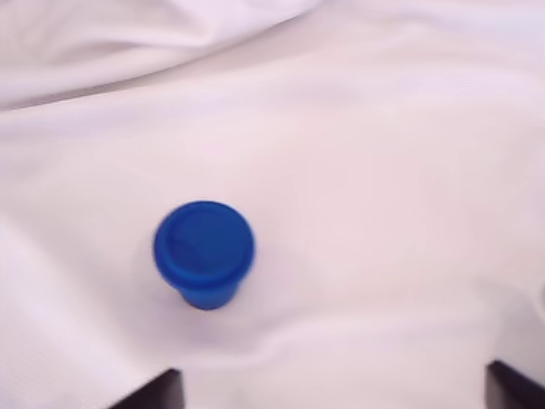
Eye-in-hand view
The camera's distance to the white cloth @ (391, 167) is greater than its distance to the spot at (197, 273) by 3 in.
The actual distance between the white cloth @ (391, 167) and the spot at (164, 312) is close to 5 in.
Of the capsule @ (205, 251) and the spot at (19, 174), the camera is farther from the spot at (19, 174).
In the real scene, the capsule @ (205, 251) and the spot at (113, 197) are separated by 3 in, point to point.
